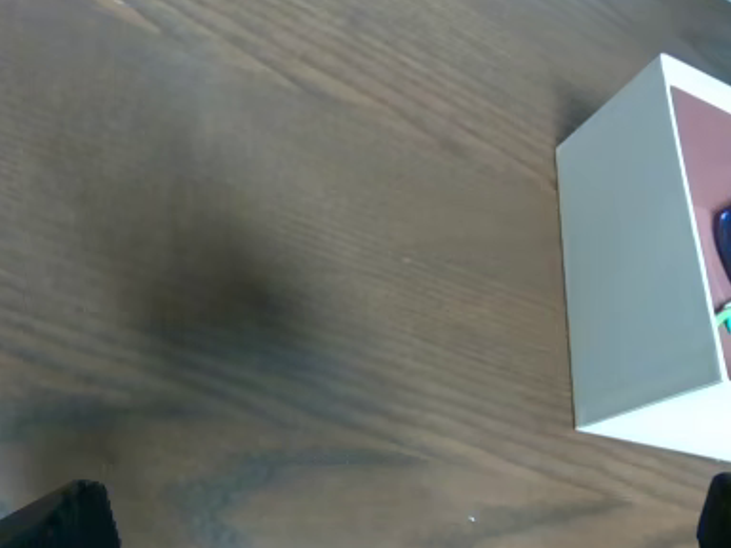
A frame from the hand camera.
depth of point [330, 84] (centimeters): 34.9
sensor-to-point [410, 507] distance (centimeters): 26.4
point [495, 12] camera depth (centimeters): 44.2
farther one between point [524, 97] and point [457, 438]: point [524, 97]
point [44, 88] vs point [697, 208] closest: point [44, 88]
